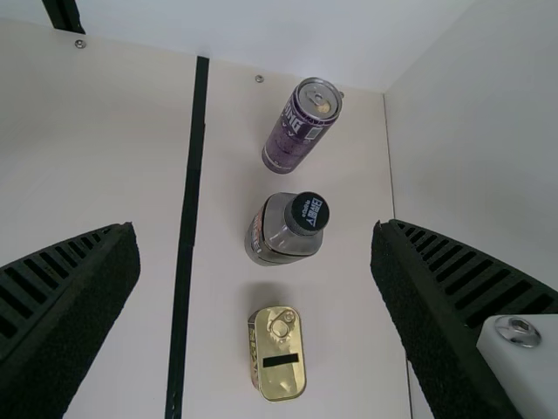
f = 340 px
The estimated width of the can @ <312, 108> is 5.3 centimeters.
The depth of the bottle @ <285, 230> is 33.6 centimeters.
The estimated depth of the can @ <312, 108> from the camera is 36.9 centimeters.
